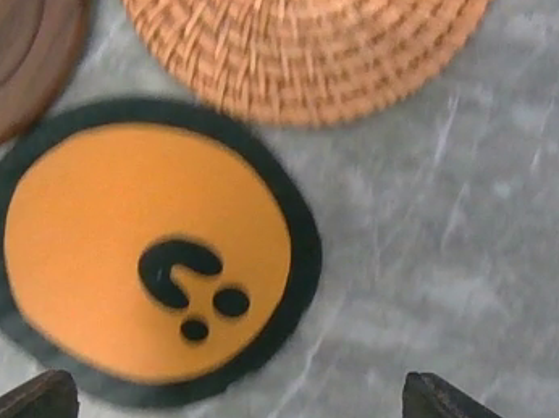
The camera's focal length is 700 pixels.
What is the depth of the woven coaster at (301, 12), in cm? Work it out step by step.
Actual size ≈ 8.8 cm
Edges: (133, 20), (480, 20)
Apparent size = 480 - 133 = 347 px
Depth = focal length · actual size / apparent size = 700 · 8.8 / 347 = 17.8 cm
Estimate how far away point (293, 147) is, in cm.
18.3
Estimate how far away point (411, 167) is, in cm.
18.3
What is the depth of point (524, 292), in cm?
18.4
